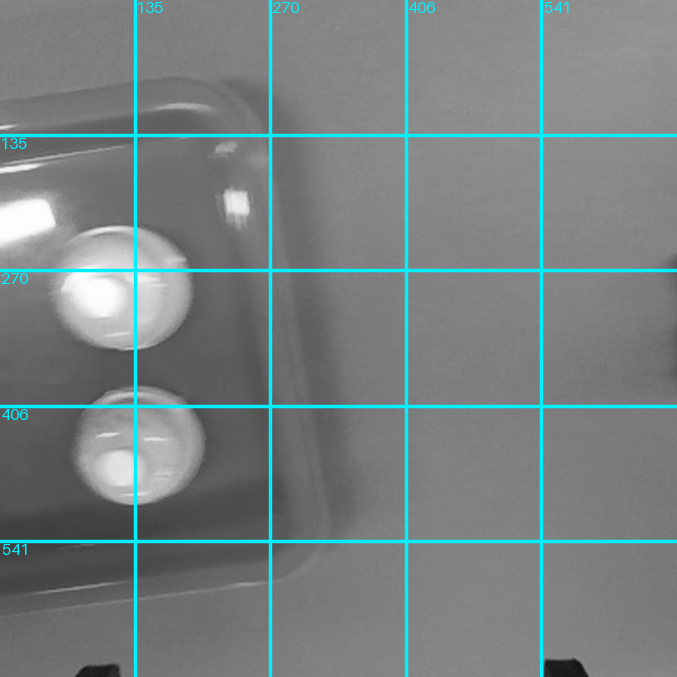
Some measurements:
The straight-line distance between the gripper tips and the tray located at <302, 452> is 21.9 cm.
